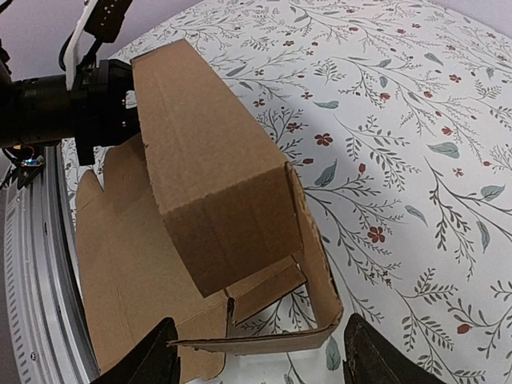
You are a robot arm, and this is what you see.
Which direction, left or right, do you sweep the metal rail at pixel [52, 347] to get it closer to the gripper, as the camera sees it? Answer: Right
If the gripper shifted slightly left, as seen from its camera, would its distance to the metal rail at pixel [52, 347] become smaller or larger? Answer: Smaller
